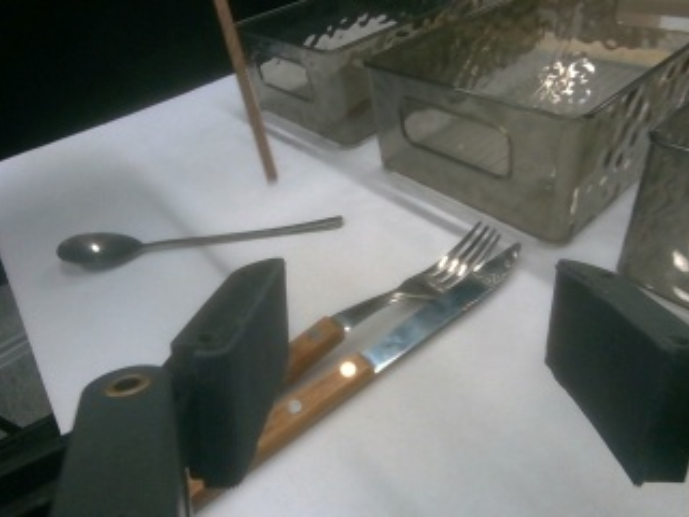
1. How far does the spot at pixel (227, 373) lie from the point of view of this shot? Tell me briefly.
About 0.069 m from the camera.
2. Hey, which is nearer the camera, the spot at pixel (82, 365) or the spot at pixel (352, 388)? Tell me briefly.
The spot at pixel (352, 388), by the look of it.
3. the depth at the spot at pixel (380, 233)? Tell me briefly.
Estimated at 0.286 m.
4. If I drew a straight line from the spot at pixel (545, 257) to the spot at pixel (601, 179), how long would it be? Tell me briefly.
approx 0.051 m
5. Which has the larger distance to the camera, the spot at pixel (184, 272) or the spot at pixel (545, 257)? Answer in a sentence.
That would be the spot at pixel (184, 272).
